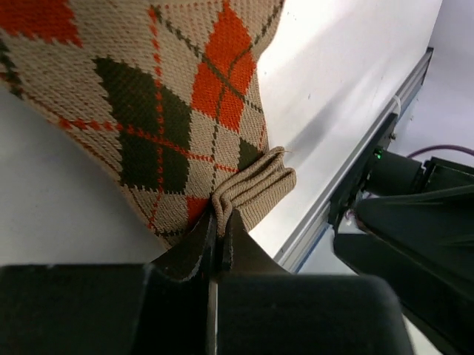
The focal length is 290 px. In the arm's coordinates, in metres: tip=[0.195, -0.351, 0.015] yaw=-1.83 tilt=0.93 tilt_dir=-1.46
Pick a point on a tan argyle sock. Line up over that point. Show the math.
Tan argyle sock: at (170, 96)
Spot straight below the gripper: (212, 207)
Error right in the image ~ -0.030 m
Error up in the image ~ 0.069 m
Image right, in the arm's axes = (cos(yaw), sin(yaw)) = (cos(-1.83), sin(-1.83)) = (-0.256, -0.967)
Image up, in the arm's axes = (-sin(yaw), cos(yaw)) = (0.967, -0.256)
Move = error right * image right + error up * image up = -0.030 * (-0.256, -0.967) + 0.069 * (0.967, -0.256) = (0.074, 0.011) m
Goal = tip + move = (0.195, -0.351) + (0.074, 0.011) = (0.269, -0.340) m
Distance to move = sqrt(0.074**2 + 0.011**2) = 0.075 m
Lined up to begin with (within 0.02 m)? 0.075 >= 0.02, so no
